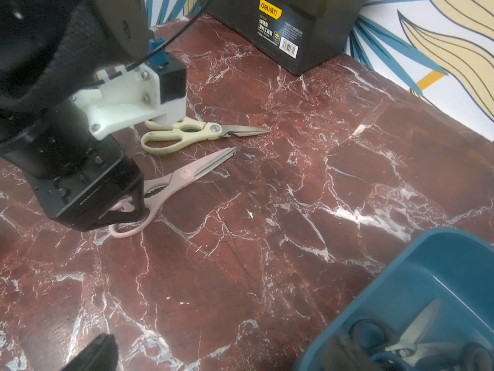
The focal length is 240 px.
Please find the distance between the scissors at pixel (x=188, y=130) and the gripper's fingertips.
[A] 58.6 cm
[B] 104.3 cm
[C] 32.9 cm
C

